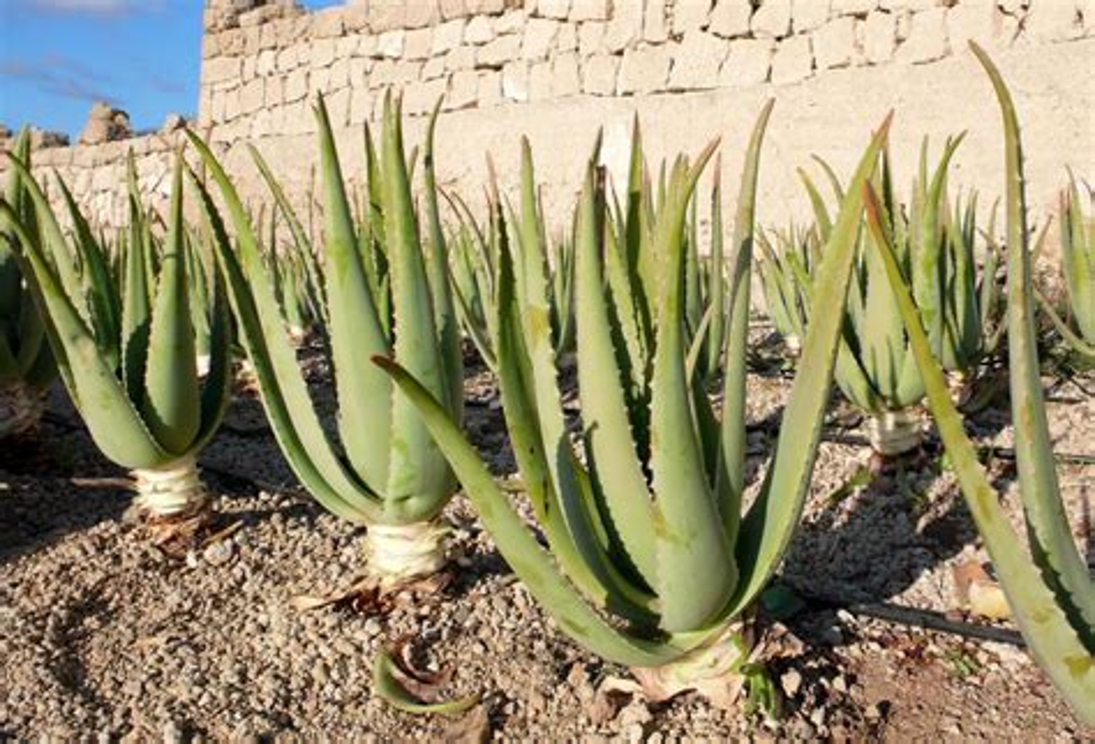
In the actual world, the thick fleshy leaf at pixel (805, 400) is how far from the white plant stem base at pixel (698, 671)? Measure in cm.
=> 30 cm
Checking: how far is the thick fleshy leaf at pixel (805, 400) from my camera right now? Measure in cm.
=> 135 cm
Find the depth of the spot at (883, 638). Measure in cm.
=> 166 cm
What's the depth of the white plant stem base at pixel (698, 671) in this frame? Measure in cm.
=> 148 cm
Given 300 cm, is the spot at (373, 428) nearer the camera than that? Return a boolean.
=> True
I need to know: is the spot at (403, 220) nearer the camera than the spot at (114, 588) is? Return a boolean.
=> True
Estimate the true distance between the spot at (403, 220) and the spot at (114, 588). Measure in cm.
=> 65 cm
